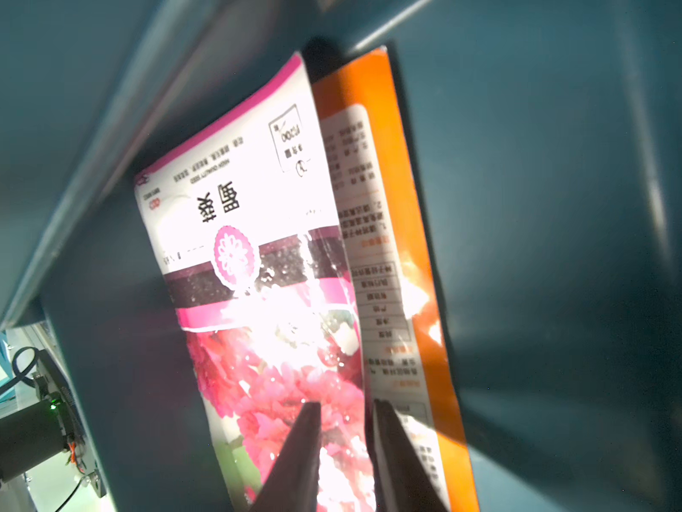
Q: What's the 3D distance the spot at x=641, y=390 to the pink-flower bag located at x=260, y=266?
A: 0.111 m.
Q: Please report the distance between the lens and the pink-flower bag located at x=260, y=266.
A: 0.104 m.
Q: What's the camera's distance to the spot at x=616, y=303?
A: 0.068 m.
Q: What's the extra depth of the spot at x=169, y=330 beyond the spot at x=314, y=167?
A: 0.049 m.
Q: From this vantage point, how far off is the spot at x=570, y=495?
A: 0.082 m.
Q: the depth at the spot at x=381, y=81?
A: 0.078 m.
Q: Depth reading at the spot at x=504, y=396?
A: 0.087 m.
